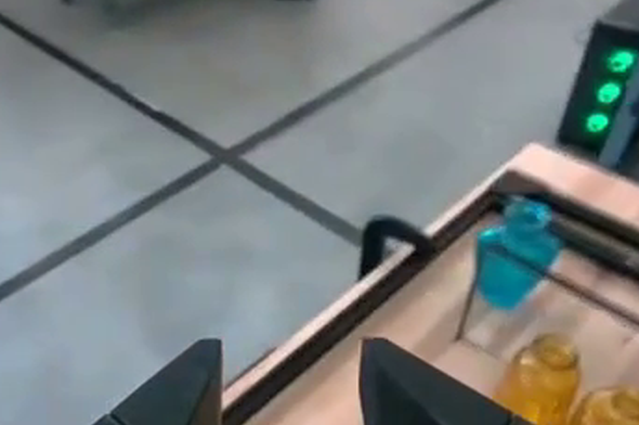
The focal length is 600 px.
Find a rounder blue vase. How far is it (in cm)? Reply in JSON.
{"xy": [522, 238], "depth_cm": 64.5}
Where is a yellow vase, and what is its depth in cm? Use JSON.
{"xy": [539, 386], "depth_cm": 49.5}
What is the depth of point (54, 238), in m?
2.19
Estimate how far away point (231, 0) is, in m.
3.58
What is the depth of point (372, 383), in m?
0.10
